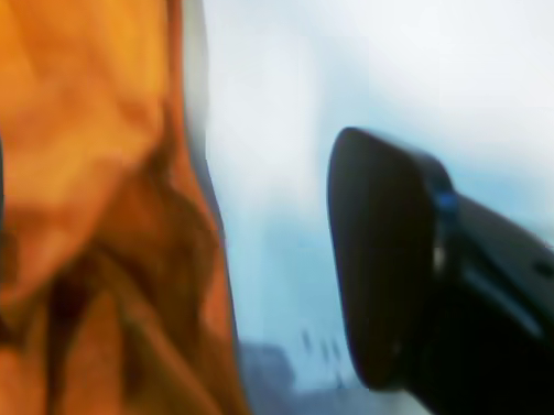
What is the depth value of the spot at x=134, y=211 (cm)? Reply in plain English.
From the viewpoint of this photo, the spot at x=134, y=211 is 16.1 cm away.
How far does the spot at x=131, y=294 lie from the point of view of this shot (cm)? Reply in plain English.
The distance between the lens and the spot at x=131, y=294 is 16.5 cm.
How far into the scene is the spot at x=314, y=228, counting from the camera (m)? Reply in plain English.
The camera sees the spot at x=314, y=228 at a depth of 0.152 m.
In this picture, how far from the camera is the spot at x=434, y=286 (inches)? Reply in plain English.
The camera is separated from the spot at x=434, y=286 by 3.1 in.
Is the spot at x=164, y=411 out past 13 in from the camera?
no
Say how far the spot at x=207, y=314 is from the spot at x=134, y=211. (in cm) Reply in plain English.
A string stretched from the spot at x=207, y=314 to the spot at x=134, y=211 would measure 3.4 cm.
